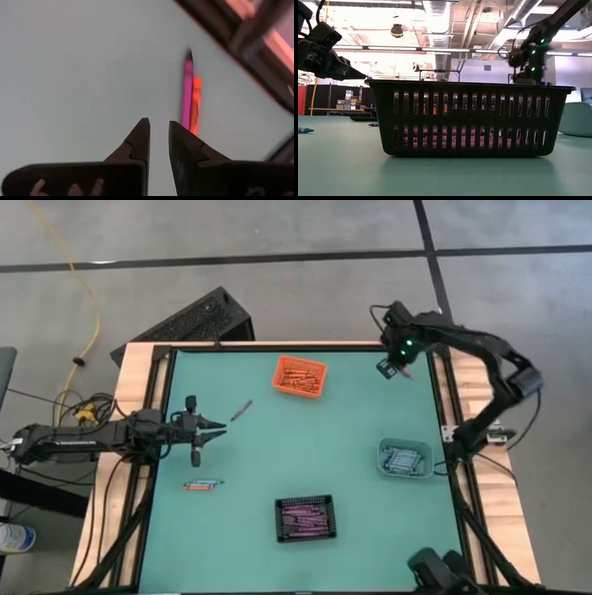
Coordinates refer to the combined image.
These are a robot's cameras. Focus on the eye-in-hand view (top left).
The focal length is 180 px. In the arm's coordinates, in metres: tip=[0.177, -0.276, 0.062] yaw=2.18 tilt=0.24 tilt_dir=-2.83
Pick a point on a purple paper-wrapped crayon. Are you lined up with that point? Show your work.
Purple paper-wrapped crayon: pixel (187, 93)
Going straight down, the gripper lands at: (149, 110)
Error right in the image ≈ 0.036 m
Error up in the image ≈ 0.017 m
Image right, in the arm's axes = (cos(yaw), sin(yaw)) = (cos(2.18), sin(2.18)) = (-0.572, 0.820)
Image up, in the arm's axes = (-sin(yaw), cos(yaw)) = (-0.820, -0.572)
Move = error right · image right + error up · image up = 0.036 · (-0.572, 0.820) + 0.017 · (-0.820, -0.572) = (-0.035, 0.020) m
New position = tip + move = (0.177, -0.276) + (-0.035, 0.020) = (0.142, -0.256) m
Distance to move = √((-0.035)² + 0.020²) = 0.040 m
Lined up (within 0.02 m)? 0.040 ≥ 0.02, so no
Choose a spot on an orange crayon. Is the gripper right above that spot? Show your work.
Orange crayon: pixel (194, 106)
Going straight down, the gripper lands at: (149, 110)
Error right in the image ≈ 0.044 m
Error up in the image ≈ 0.005 m
Image right, in the arm's axes = (cos(yaw), sin(yaw)) = (cos(2.18), sin(2.18)) = (-0.572, 0.820)
Image up, in the arm's axes = (-sin(yaw), cos(yaw)) = (-0.820, -0.572)
Move = error right · image right + error up · image up = 0.044 · (-0.572, 0.820) + 0.005 · (-0.820, -0.572) = (-0.029, 0.033) m
New position = tip + move = (0.177, -0.276) + (-0.029, 0.033) = (0.148, -0.243) m
Distance to move = √((-0.029)² + 0.033²) = 0.044 m
Lined up (within 0.02 m)? 0.044 ≥ 0.02, so no
